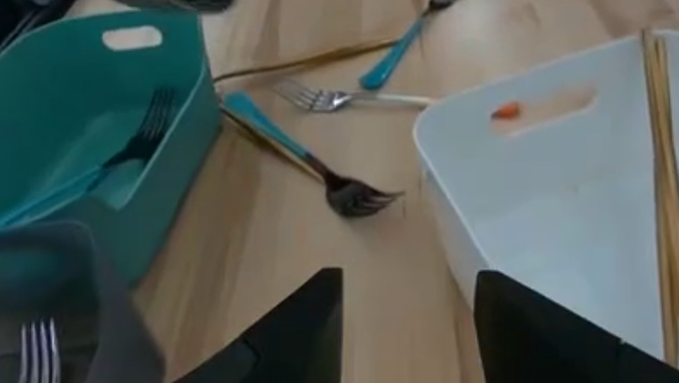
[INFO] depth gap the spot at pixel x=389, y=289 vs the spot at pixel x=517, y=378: 19.9 cm.
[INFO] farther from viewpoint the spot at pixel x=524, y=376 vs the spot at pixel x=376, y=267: The spot at pixel x=376, y=267.
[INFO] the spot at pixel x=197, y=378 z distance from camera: 6.5 cm.
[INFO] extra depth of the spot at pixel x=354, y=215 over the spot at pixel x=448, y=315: 5.9 cm.
